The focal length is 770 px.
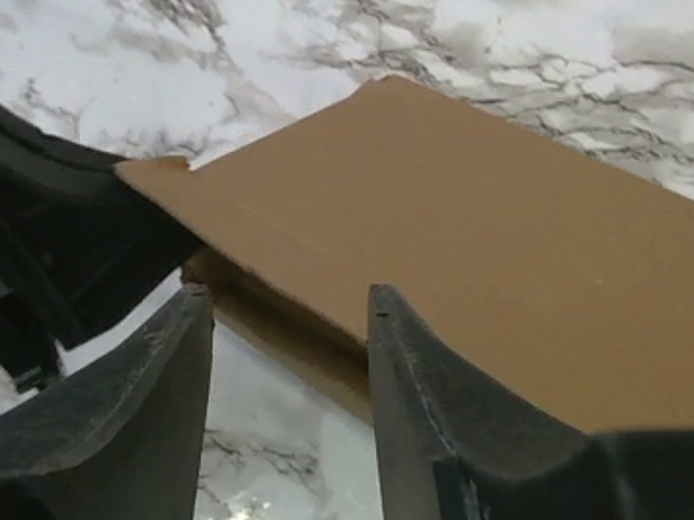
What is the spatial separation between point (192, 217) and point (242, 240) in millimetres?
19

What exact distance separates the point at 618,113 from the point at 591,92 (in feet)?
0.053

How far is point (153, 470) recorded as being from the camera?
96mm

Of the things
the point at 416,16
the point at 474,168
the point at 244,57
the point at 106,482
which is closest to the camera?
the point at 106,482

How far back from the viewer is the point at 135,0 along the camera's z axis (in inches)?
18.15

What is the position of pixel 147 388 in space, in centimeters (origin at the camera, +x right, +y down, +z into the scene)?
(-2.5, 1.6, 9.5)

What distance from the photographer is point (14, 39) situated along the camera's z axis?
0.489m

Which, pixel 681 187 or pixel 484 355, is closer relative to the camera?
pixel 484 355

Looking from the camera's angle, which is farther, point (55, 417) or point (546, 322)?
point (546, 322)

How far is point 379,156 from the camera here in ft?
0.995

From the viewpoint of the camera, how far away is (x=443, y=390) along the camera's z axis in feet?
0.304

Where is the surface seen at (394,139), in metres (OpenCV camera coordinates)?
(0.020, -0.050, 0.315)

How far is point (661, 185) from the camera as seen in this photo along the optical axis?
12.79 inches

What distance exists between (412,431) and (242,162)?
21.7 cm

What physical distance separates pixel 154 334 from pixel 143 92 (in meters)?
0.351

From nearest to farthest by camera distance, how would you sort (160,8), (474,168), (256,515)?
(474,168) → (256,515) → (160,8)

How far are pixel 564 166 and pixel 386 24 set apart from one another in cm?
13.5

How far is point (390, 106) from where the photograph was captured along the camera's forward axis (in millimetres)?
340

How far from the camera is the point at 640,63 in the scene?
1.124ft

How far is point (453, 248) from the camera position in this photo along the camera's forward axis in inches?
10.19

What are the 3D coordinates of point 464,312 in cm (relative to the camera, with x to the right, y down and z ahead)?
(3.5, 1.6, 23.3)

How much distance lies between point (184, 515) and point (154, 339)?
0.027 m
